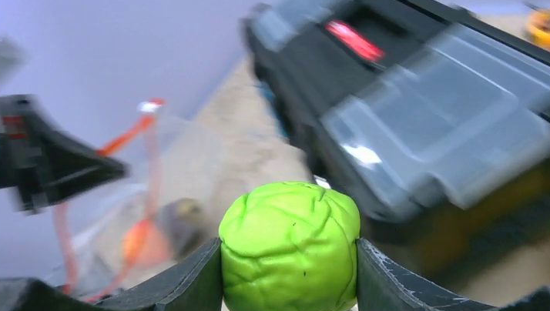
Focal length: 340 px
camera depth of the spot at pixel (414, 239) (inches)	8.2
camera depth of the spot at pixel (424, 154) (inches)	8.5
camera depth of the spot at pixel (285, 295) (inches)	4.8
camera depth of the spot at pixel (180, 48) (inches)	30.8
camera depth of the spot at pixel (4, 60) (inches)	10.8
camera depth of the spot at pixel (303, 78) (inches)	13.1
